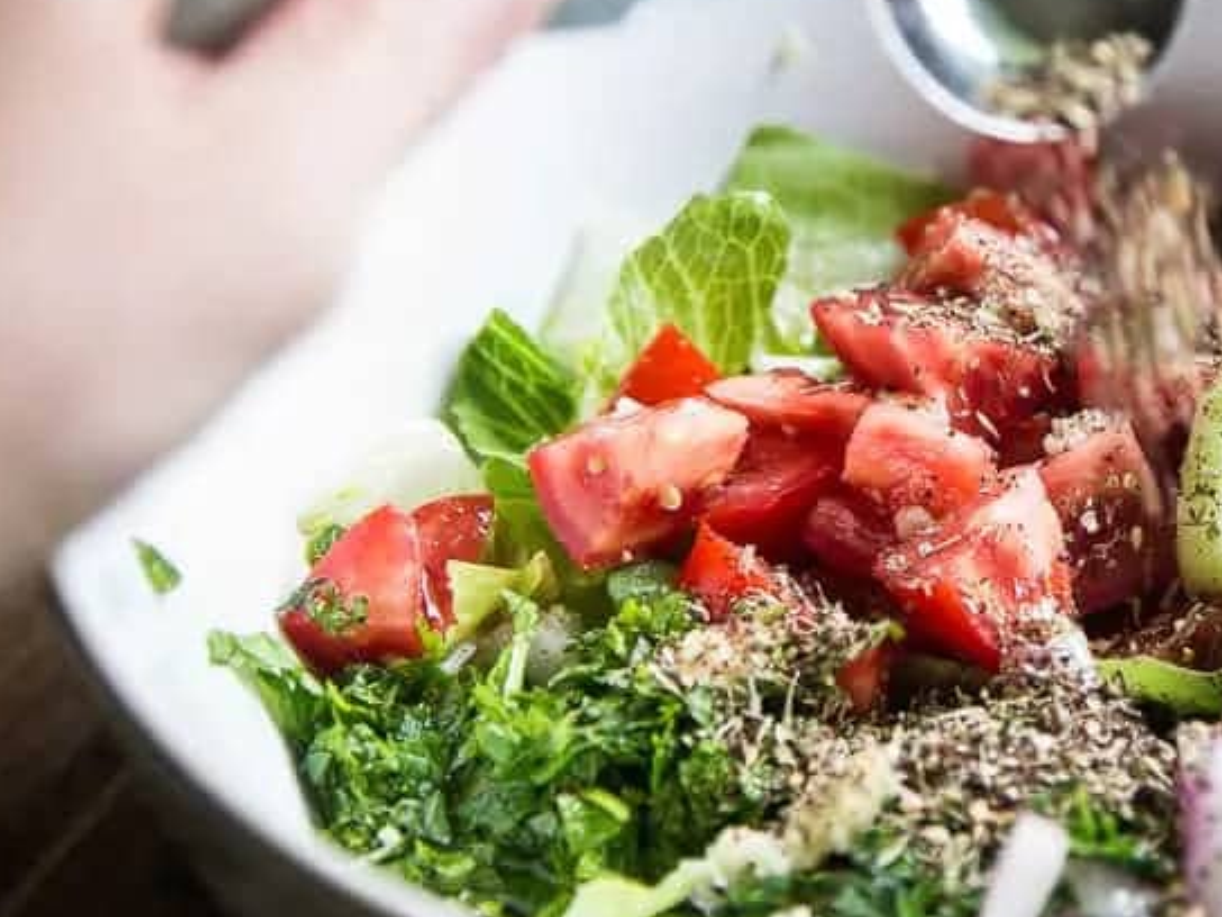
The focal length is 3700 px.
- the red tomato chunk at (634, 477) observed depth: 40 centimetres.
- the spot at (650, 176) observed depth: 45 centimetres.
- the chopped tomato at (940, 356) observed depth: 41 centimetres.
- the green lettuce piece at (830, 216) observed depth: 45 centimetres.
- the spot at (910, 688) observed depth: 39 centimetres.
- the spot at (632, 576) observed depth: 40 centimetres.
